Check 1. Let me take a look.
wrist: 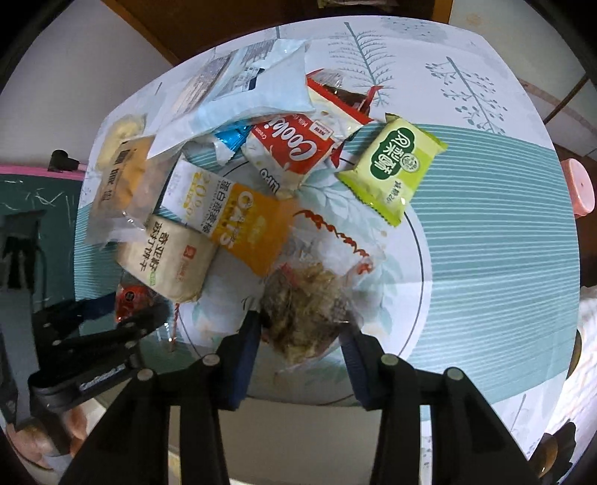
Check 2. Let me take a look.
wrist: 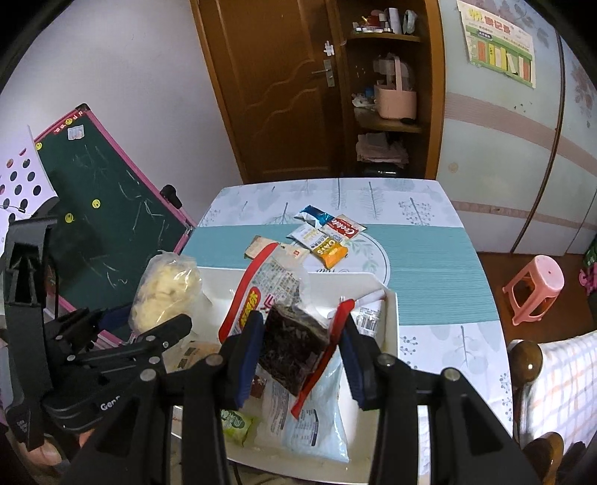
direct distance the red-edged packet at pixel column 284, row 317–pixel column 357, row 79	1.51 m
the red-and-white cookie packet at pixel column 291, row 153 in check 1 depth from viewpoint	0.13 m
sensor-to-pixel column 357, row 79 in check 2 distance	1.05 m
